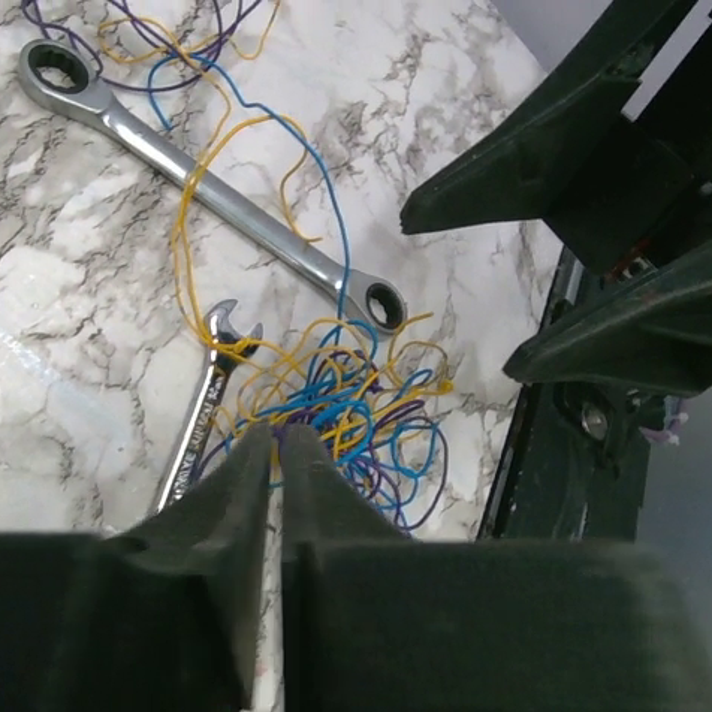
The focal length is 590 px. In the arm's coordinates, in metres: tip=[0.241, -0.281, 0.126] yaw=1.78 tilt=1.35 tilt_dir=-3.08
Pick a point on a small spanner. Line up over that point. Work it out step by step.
Small spanner: at (178, 477)
Going straight down, the gripper lands at: (137, 510)
Gap right in the picture ≈ 0.014 m
Gap up in the picture ≈ 0.014 m
Picture right, in the arm's axes = (cos(yaw), sin(yaw)) = (cos(1.78), sin(1.78)) = (-0.208, 0.978)
Picture up, in the arm's axes = (-sin(yaw), cos(yaw)) = (-0.978, -0.208)
Move = gap right × picture right + gap up × picture up = 0.014 × (-0.208, 0.978) + 0.014 × (-0.978, -0.208) = (-0.017, 0.011) m
New position = tip + move = (0.241, -0.281) + (-0.017, 0.011) = (0.224, -0.270) m
Distance to move = √((-0.017)² + 0.011²) = 0.02025 m
Lined up already (within 0.02 m)? 0.02025 ≥ 0.02, so no
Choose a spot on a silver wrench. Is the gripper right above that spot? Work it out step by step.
Silver wrench: at (371, 299)
Going straight down, the gripper lands at: (137, 510)
Gap right in the picture ≈ 0.123 m
Gap up in the picture ≈ 0.135 m
Picture right, in the arm's axes = (cos(yaw), sin(yaw)) = (cos(1.78), sin(1.78)) = (-0.208, 0.978)
Picture up, in the arm's axes = (-sin(yaw), cos(yaw)) = (-0.978, -0.208)
Move = gap right × picture right + gap up × picture up = 0.123 × (-0.208, 0.978) + 0.135 × (-0.978, -0.208) = (-0.158, 0.092) m
New position = tip + move = (0.241, -0.281) + (-0.158, 0.092) = (0.083, -0.189) m
Distance to move = √((-0.158)² + 0.092²) = 0.183 m
Lined up (within 0.02 m)? 0.183 ≥ 0.02, so no
